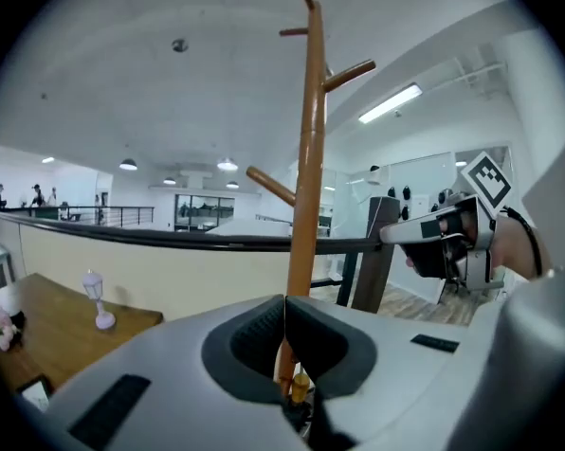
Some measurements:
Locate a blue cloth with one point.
Not in this picture

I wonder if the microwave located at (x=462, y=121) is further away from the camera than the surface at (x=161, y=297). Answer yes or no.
Not in the image

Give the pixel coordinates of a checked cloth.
Checked cloth not found

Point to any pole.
(x=307, y=165)

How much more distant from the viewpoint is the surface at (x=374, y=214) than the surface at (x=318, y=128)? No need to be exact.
Approximately 0.7 metres

